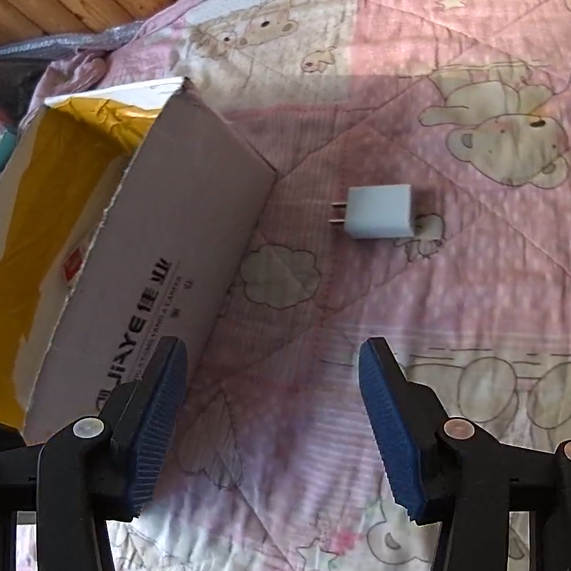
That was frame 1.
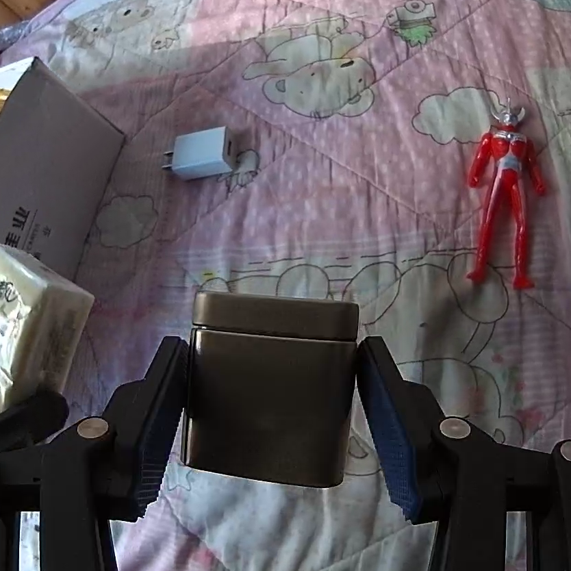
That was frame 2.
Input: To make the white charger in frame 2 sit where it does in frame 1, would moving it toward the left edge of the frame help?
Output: no
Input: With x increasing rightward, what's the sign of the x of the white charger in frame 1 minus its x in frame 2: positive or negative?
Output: positive
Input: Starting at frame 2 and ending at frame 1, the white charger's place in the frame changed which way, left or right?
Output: right
